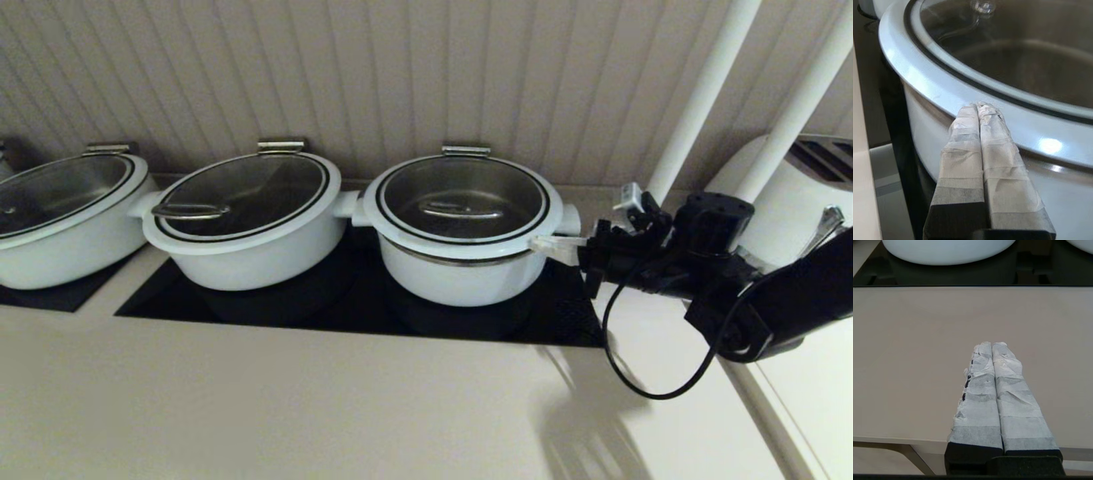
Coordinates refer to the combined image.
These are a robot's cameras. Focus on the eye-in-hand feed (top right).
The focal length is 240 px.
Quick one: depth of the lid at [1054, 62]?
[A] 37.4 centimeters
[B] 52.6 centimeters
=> A
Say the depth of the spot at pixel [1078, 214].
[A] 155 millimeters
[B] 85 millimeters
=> A
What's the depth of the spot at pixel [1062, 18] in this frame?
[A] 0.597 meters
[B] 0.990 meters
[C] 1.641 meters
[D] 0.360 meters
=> D
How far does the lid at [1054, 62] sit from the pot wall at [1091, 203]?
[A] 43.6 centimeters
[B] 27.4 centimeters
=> B
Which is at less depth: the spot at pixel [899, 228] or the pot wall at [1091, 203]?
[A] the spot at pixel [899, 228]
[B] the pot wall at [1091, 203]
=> B
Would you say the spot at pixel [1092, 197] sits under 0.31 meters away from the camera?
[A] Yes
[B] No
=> A
